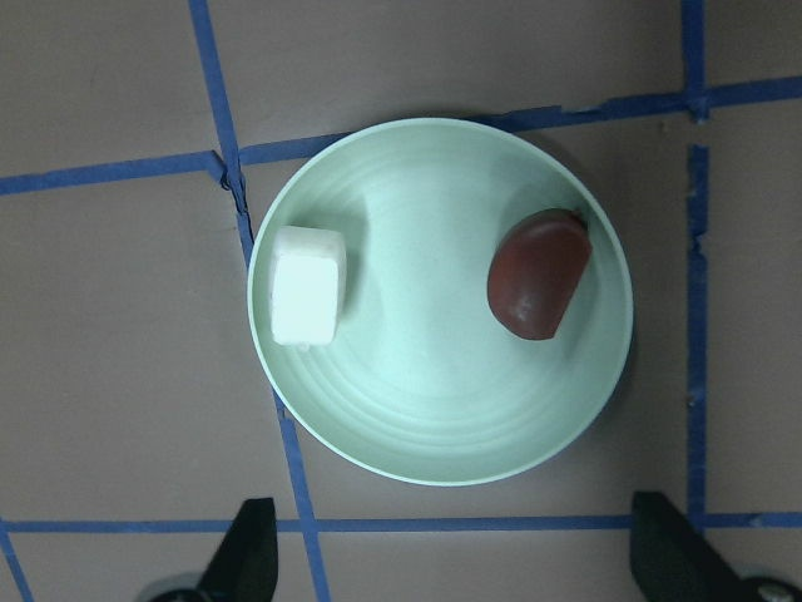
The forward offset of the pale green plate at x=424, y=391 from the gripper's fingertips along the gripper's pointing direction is 17.6 centimeters.
